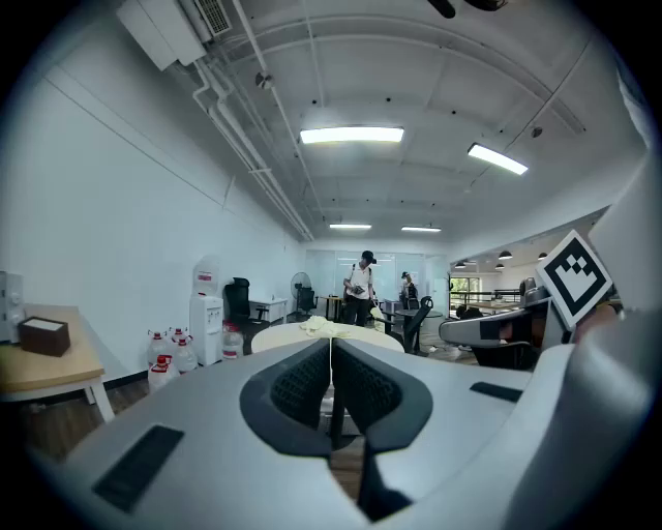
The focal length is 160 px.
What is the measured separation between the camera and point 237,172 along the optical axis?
7.835 ft

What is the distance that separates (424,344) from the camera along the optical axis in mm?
2730

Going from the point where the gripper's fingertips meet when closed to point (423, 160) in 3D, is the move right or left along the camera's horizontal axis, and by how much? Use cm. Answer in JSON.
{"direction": "right", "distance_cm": 205.9}

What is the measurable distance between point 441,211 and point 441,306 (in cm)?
330.8

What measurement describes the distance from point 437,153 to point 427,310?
10.835ft

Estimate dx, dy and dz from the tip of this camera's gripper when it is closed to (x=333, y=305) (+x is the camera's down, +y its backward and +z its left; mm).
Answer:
(1350, -4816, -28)

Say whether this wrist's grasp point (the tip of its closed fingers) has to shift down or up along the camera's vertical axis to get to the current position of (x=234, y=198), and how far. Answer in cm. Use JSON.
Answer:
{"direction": "up", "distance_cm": 118.3}

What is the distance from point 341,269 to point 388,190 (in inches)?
118.62

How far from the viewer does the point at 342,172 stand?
3.61 m

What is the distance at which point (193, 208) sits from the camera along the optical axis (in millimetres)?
1606

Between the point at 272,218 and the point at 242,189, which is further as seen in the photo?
the point at 272,218

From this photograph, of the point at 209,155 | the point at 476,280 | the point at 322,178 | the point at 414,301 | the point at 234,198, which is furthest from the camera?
the point at 476,280

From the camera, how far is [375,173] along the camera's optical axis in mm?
3537

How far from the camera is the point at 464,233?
15.236ft

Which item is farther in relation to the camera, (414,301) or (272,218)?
(272,218)

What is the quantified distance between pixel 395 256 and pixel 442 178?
9.662ft

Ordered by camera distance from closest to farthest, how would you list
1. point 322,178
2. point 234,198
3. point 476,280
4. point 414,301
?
point 234,198, point 414,301, point 322,178, point 476,280

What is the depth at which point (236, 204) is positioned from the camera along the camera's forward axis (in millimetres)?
2472

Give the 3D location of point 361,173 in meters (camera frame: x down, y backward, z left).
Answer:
(-2.226, -3.595, -0.726)

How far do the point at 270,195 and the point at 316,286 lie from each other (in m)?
3.50

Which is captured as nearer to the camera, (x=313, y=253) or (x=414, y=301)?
(x=414, y=301)

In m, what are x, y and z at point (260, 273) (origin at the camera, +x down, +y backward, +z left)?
(0.260, -3.320, 1.614)

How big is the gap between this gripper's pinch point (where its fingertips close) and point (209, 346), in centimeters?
224.7

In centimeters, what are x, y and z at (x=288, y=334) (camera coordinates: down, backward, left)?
(53.7, -107.5, 32.7)

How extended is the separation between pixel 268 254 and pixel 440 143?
4.56 metres

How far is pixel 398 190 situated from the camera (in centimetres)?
407.3

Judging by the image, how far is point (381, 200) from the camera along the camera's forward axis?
4.60m
